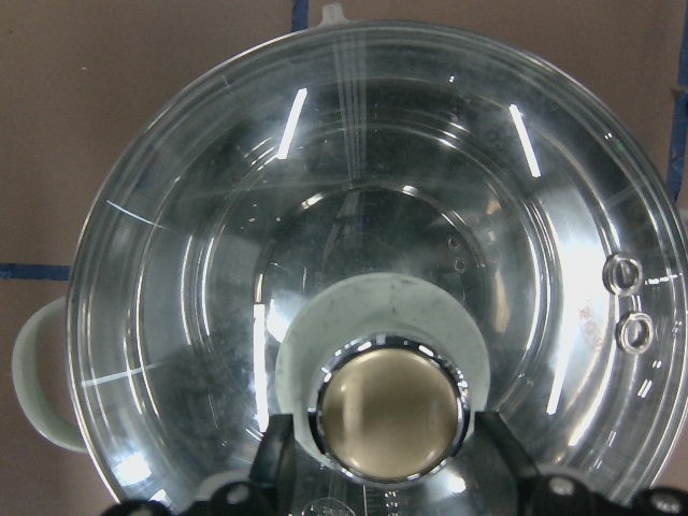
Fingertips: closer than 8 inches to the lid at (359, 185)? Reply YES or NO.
YES
